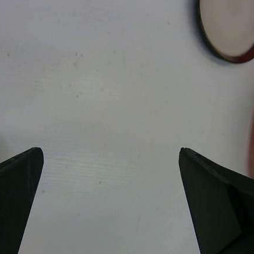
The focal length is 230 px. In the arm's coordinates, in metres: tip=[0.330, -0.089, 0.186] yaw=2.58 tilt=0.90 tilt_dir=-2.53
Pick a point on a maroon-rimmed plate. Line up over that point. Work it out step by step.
Maroon-rimmed plate: at (235, 18)
Going straight down, the gripper lands at: (56, 130)
Offset right in the image ≈ 0.342 m
Offset up in the image ≈ 0.201 m
Image right, in the arm's axes = (cos(yaw), sin(yaw)) = (cos(2.58), sin(2.58)) = (-0.846, 0.533)
Image up, in the arm's axes = (-sin(yaw), cos(yaw)) = (-0.533, -0.846)
Move = offset right × image right + offset up × image up = 0.342 × (-0.846, 0.533) + 0.201 × (-0.533, -0.846) = (-0.396, 0.012) m
Goal = tip + move = (0.330, -0.089) + (-0.396, 0.012) = (-0.066, -0.077) m
Distance to move = √((-0.396)² + 0.012²) = 0.396 m
Lined up already (within 0.02 m)? 0.396 ≥ 0.02, so no
